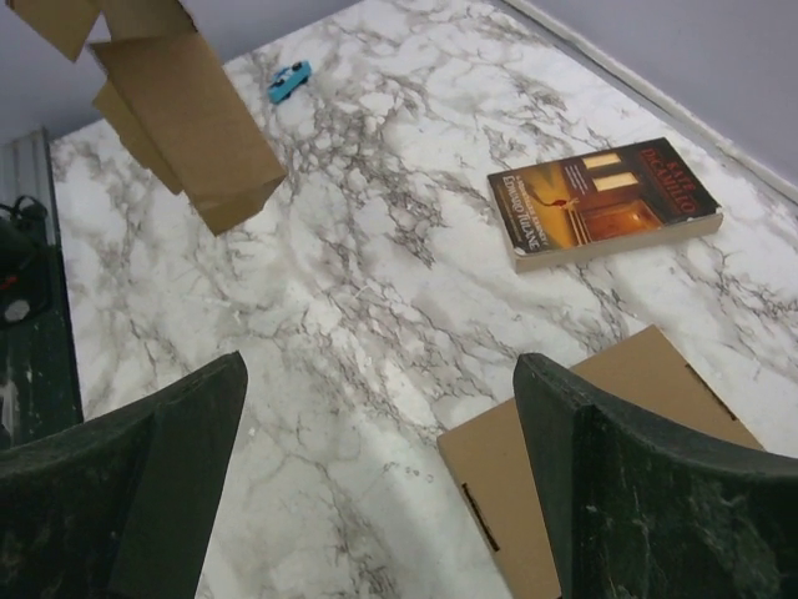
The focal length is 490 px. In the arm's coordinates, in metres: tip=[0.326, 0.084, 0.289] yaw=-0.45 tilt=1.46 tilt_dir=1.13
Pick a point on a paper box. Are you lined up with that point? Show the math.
Paper box: pixel (483, 452)
Spot straight below the gripper: (446, 519)
Error right in the picture ≈ 0.033 m
Error up in the picture ≈ 0.040 m
Picture right, in the arm's axes = (cos(yaw), sin(yaw)) = (cos(-0.45), sin(-0.45)) = (0.900, -0.435)
Picture up, in the arm's axes = (-sin(yaw), cos(yaw)) = (0.435, 0.900)
Move = error right × picture right + error up × picture up = 0.033 × (0.900, -0.435) + 0.040 × (0.435, 0.900) = (0.047, 0.022) m
New position = tip + move = (0.326, 0.084) + (0.047, 0.022) = (0.373, 0.106) m
Distance to move = √(0.047² + 0.022²) = 0.052 m
Lined up (within 0.02 m)? 0.052 ≥ 0.02, so no
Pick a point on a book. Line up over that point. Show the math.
Book: pixel (594, 205)
Spot straight below the gripper: (446, 519)
Error right in the picture ≈ 0.169 m
Error up in the picture ≈ 0.279 m
Picture right, in the arm's axes = (cos(yaw), sin(yaw)) = (cos(-0.45), sin(-0.45)) = (0.900, -0.435)
Picture up, in the arm's axes = (-sin(yaw), cos(yaw)) = (0.435, 0.900)
Move = error right × picture right + error up × picture up = 0.169 × (0.900, -0.435) + 0.279 × (0.435, 0.900) = (0.273, 0.178) m
New position = tip + move = (0.326, 0.084) + (0.273, 0.178) = (0.599, 0.262) m
Distance to move = √(0.273² + 0.178²) = 0.326 m
Already lined up (within 0.02 m)? 0.326 ≥ 0.02, so no
